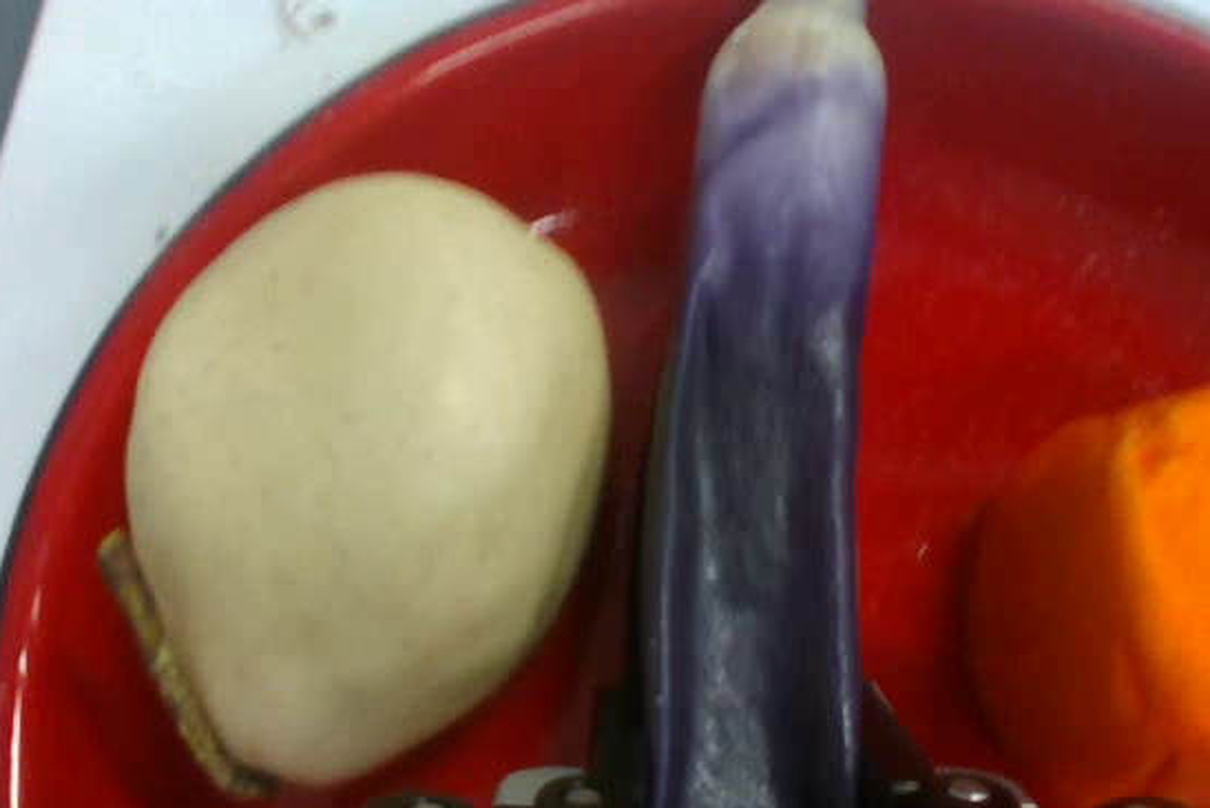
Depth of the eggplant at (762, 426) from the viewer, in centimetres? About 16.9cm.
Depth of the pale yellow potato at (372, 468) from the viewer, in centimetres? About 18.3cm.
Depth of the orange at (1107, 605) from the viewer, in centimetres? About 17.8cm.
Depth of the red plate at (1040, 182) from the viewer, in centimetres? About 23.7cm.
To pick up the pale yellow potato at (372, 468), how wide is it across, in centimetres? That'd be about 8.2cm.
